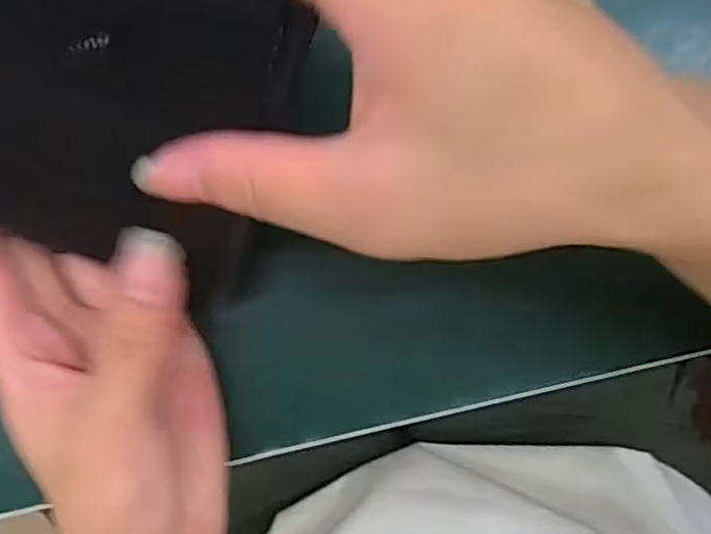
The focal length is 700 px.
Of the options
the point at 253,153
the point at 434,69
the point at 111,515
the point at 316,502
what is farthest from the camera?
the point at 316,502

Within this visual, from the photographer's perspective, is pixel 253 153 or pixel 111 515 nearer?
pixel 253 153

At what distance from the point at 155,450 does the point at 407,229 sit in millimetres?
118

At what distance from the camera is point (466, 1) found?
0.144 metres

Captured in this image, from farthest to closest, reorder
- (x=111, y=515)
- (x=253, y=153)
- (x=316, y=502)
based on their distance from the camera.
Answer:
1. (x=316, y=502)
2. (x=111, y=515)
3. (x=253, y=153)

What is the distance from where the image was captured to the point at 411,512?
0.438m

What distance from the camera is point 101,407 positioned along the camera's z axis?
0.706 ft

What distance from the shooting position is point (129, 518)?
8.54 inches

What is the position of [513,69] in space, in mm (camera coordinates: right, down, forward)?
(30, -40, 152)

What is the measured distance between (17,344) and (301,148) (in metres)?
0.131

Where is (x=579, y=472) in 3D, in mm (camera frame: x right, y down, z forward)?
(132, 128, 468)

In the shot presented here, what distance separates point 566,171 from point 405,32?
0.166 feet

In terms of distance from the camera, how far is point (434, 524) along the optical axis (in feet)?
1.406

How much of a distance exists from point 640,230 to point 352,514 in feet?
1.049

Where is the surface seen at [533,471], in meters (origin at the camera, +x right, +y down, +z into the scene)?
(0.105, 0.128, 0.466)

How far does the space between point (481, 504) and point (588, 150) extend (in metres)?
0.310

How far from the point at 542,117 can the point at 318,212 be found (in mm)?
53

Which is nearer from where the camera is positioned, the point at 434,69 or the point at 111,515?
the point at 434,69

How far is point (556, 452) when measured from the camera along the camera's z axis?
18.54 inches

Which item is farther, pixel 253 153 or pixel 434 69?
pixel 253 153

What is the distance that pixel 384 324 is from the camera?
1.105 ft

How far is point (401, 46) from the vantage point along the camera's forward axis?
146mm

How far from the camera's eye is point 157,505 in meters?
0.226
